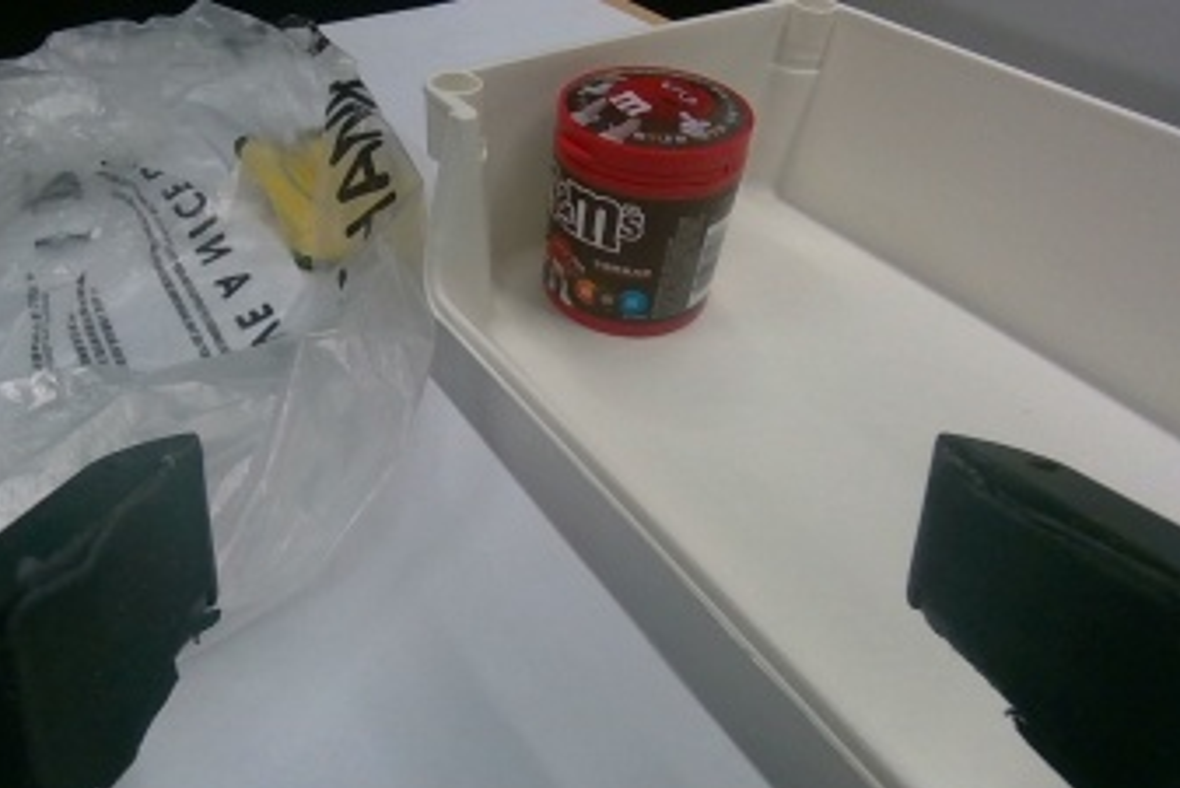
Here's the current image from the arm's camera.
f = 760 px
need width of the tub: ~5.9 cm
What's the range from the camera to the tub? ~23.7 cm
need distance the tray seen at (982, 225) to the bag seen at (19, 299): ~35.6 cm
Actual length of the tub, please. ~9.1 cm
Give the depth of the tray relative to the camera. ~28.6 cm
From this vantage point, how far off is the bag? ~27.0 cm
